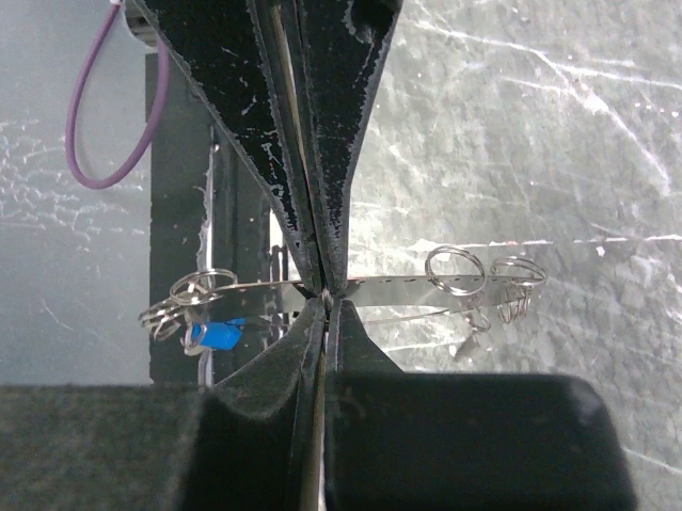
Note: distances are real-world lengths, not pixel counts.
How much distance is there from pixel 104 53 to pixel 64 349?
0.888 ft

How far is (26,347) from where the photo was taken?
1.354 ft

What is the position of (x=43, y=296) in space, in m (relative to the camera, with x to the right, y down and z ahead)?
(-0.265, 0.036, 0.415)

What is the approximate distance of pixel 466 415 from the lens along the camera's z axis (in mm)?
32

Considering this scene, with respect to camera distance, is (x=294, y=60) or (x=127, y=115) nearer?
(x=294, y=60)

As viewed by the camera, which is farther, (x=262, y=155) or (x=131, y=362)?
(x=131, y=362)

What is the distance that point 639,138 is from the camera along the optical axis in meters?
0.37

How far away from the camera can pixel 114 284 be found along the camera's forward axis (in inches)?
16.02

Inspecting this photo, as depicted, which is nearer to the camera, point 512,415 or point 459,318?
point 512,415

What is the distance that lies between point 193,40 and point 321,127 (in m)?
0.03

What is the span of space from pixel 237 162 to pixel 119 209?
4.50 inches

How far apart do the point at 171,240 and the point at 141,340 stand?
0.09m

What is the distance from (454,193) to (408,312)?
0.345ft

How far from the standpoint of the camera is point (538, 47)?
0.39 m

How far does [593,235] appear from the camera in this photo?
36.6 centimetres

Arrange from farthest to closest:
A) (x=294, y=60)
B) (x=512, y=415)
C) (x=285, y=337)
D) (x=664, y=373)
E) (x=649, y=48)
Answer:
(x=649, y=48) → (x=664, y=373) → (x=285, y=337) → (x=294, y=60) → (x=512, y=415)

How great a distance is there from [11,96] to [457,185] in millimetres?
421

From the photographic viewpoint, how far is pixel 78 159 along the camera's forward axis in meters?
0.42

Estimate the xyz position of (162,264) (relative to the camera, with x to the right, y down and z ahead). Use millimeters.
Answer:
(-154, 7, 403)

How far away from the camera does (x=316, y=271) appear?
12.3cm

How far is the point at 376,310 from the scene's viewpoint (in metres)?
0.38

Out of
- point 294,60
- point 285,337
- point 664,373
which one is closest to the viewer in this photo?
point 294,60

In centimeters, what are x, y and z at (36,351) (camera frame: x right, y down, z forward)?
(-26.8, 8.5, 41.1)
